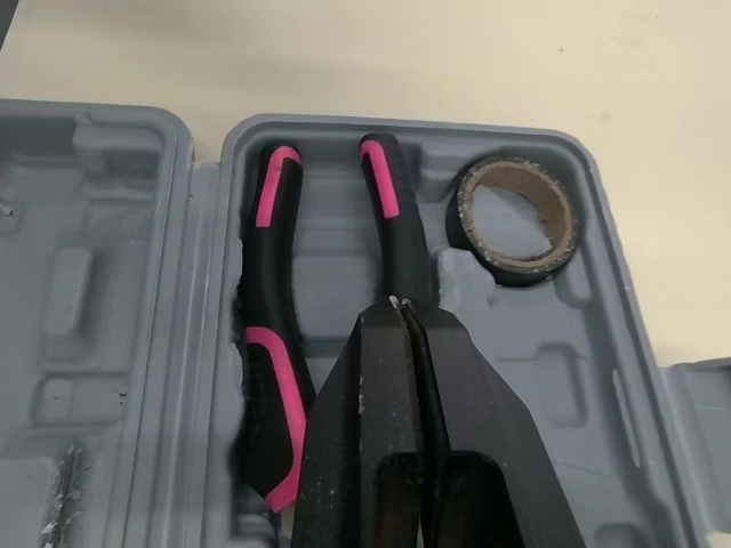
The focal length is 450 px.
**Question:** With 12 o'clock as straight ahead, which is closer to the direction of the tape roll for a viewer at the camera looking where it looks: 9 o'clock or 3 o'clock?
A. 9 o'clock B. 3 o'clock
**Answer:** B

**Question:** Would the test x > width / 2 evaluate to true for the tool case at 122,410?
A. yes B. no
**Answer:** B

